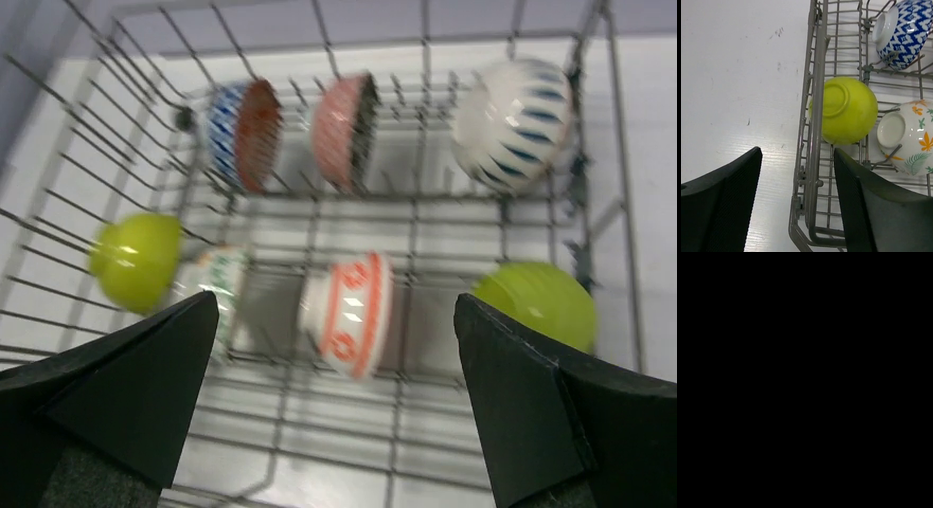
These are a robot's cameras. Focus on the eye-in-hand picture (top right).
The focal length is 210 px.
Give me the side offset to the lime-green ceramic bowl at [848, 110], measured from the fingertips. A rough figure will do. Spell it out. Right: sixty-four millimetres.
i need the depth for the blue-white zigzag bowl at [903, 31]
A rough figure will do. Spell it out. Three hundred eleven millimetres.
Depth to the lime-green ceramic bowl at [848, 110], please. A rough figure will do. Spell it out. Two hundred eighty-five millimetres.
Along the line the hand is pointing, how far ahead of the fingertips does the yellow-floral bowl at [921, 136] lie? A rough figure will do. Spell it out. Eighty-five millimetres.
Is the gripper currently to the right of the blue-white zigzag bowl at [903, 31], so that it must move left? Reply YES or NO. NO.
Left or right: where is the yellow-floral bowl at [921, 136] relative to the jaws? Right.
